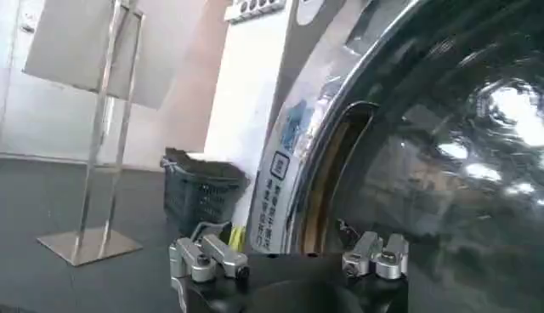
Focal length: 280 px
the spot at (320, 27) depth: 27.5 centimeters
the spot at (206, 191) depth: 148.3 centimeters
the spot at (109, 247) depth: 121.4 centimeters
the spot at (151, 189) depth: 241.7 centimeters
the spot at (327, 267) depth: 14.5 centimeters
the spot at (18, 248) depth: 105.3 centimeters
